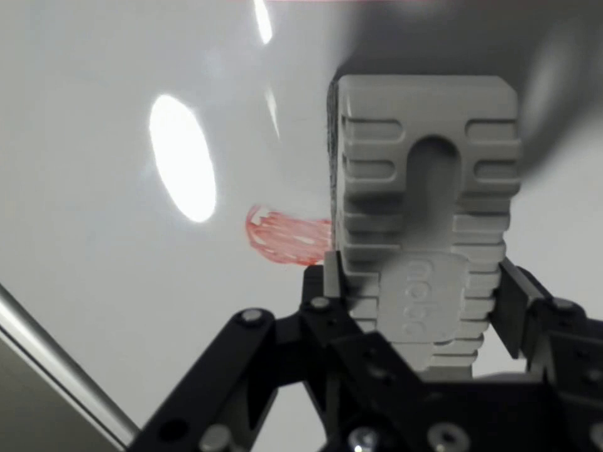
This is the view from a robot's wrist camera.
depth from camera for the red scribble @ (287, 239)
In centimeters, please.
19.6 cm.
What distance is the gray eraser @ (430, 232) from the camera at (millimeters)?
141 mm.
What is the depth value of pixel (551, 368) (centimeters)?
8.9 cm.
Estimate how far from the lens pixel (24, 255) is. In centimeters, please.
20.9 cm.
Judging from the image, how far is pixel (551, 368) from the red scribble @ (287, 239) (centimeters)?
12.5 cm.
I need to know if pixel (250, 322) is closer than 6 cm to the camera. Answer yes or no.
No.
